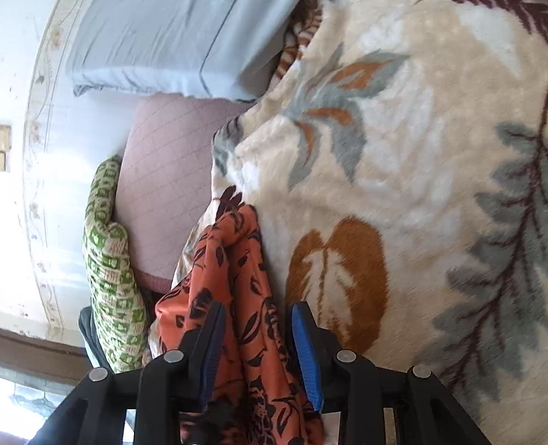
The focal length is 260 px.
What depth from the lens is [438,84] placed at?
12.0 cm

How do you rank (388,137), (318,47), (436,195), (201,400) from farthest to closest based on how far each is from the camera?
(318,47) → (388,137) → (436,195) → (201,400)

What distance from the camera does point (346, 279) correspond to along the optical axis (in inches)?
6.70

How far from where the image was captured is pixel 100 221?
1.465ft

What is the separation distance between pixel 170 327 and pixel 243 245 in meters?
0.124

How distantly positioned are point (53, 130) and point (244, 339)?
82.0 centimetres

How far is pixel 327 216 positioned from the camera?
0.649 ft

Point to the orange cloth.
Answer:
[238, 279]

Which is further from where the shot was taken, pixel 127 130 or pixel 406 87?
pixel 127 130

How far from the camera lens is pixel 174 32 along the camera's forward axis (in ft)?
0.759

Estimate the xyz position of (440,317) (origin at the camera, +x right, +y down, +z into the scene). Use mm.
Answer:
(88, 47, 105)

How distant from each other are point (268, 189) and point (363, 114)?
0.444ft

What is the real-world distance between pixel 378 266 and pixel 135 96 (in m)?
0.734

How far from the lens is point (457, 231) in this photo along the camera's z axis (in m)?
0.108

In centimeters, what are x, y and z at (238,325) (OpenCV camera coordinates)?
(-2.7, 8.1, 18.8)

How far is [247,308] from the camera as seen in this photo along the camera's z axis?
192 millimetres

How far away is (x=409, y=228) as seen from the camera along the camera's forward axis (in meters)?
0.135

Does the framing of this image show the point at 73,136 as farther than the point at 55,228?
No
